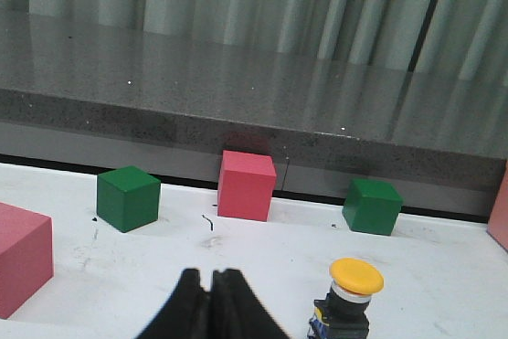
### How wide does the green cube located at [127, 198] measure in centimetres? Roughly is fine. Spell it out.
Six centimetres.

